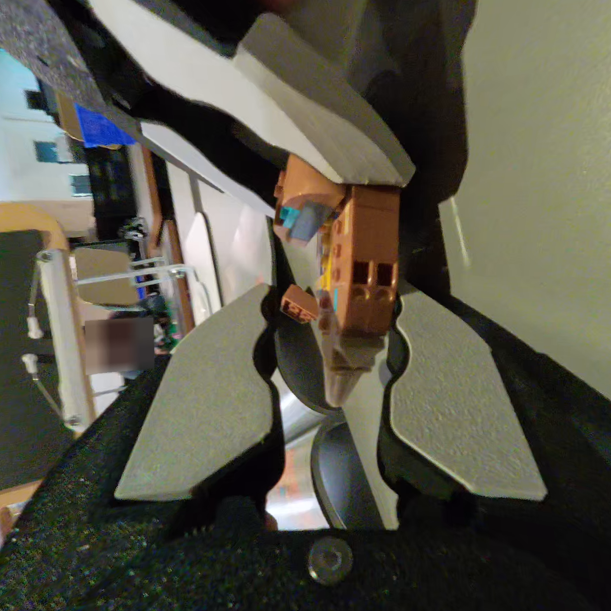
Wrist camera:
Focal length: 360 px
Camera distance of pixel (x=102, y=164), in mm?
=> 2351 millimeters
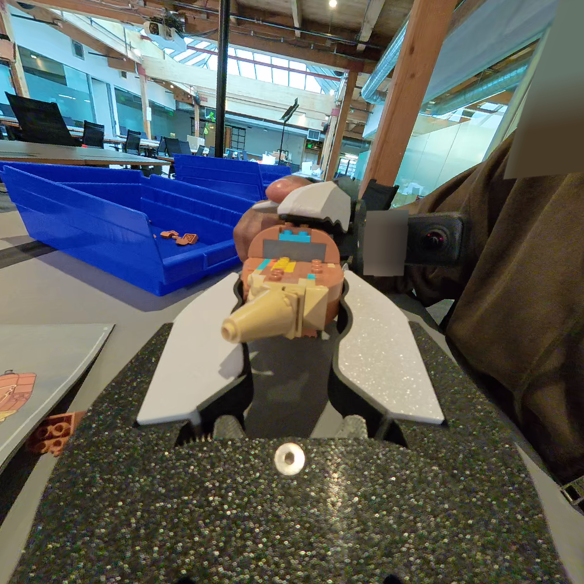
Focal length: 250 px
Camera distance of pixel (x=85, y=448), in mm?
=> 55 millimeters
